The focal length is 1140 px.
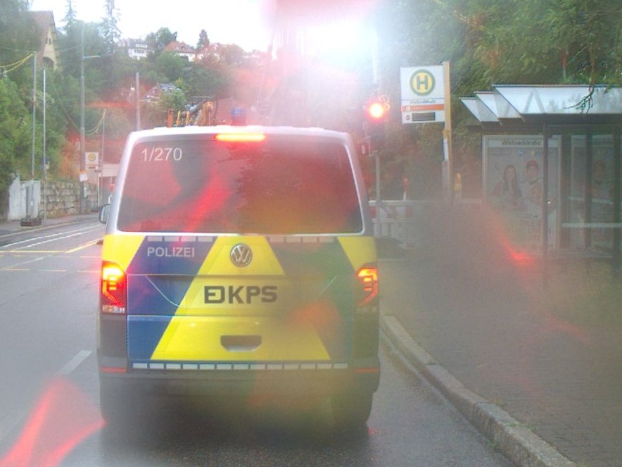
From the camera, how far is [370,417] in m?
7.06

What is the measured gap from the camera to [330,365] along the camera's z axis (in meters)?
7.07

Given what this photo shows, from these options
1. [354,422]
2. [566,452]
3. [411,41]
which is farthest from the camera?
[411,41]

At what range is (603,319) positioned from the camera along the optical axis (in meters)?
12.5

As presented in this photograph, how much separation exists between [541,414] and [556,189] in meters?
12.3

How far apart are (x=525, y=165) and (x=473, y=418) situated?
11695 mm

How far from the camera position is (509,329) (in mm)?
12091

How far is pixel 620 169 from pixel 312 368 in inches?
533

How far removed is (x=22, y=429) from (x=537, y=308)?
824cm

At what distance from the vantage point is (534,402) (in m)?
8.01

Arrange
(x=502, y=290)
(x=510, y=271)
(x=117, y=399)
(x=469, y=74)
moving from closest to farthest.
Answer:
1. (x=117, y=399)
2. (x=502, y=290)
3. (x=510, y=271)
4. (x=469, y=74)

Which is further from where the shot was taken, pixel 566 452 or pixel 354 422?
pixel 354 422

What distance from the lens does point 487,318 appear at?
13133 mm

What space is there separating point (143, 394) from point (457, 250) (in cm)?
1275

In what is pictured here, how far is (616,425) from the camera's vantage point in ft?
23.4

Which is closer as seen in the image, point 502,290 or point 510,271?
point 502,290

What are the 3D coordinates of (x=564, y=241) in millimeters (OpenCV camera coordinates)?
(4227, 114, 19461)

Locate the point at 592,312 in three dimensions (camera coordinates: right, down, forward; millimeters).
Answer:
(3092, 822, 12875)

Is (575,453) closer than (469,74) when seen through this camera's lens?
Yes

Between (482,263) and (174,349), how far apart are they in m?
15.0

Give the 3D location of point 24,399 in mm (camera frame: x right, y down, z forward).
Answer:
(-2123, 1176, 8331)

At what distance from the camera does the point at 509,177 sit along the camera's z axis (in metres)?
19.4

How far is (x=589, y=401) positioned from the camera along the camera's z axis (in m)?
8.13
